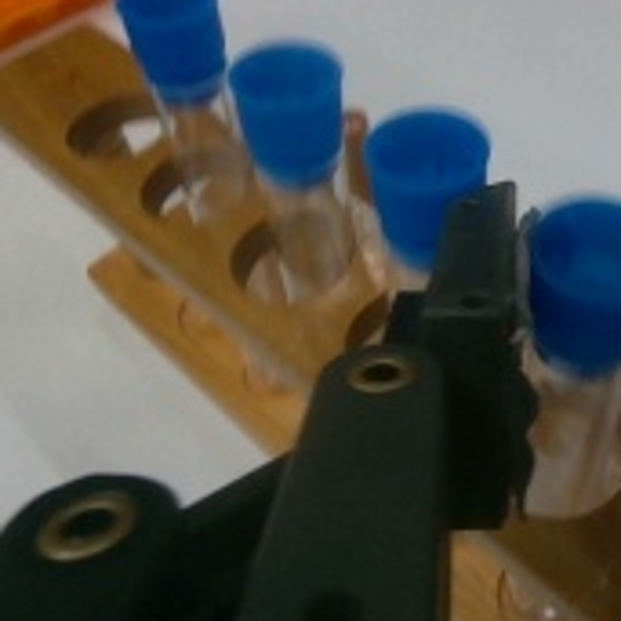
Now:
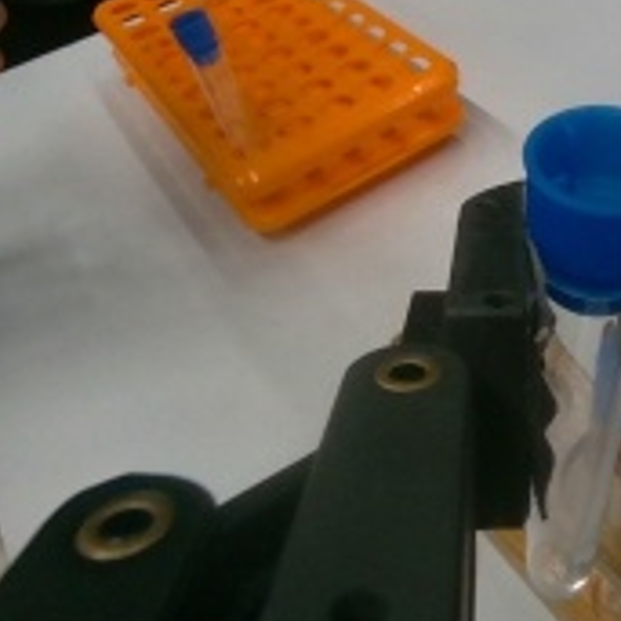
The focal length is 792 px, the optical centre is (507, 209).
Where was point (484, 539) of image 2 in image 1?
[147, 343]
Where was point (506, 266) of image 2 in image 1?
on the gripper
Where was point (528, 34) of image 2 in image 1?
out of view
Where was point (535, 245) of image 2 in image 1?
on the gripper
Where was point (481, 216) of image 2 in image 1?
on the gripper
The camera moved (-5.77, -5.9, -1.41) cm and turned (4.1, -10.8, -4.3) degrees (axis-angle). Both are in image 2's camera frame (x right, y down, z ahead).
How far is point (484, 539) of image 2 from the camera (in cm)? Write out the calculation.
Match in image 1: (147, 343)
Lens distortion: small
With the camera's turn undone = (147, 343) rotated by (-4.1, 10.8, 4.3) degrees = (301, 371)
Shift in x = 301 - 484 = -183 px
Pixels from centre = 301 - 507 = -206 px
Depth = (focal length · move right - pixels from centre · move ahead) / shift = (792 · (-5.77) - (-206) · (-1.41)) / (-183) = (-4569.84 - 290.46) / (-183) = -4860.3 / (-183) = 26.6 cm
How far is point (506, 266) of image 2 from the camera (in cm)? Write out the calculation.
Match in image 1: it moves with the camera, so can't triangulate
Depth ≈ 8.1 cm
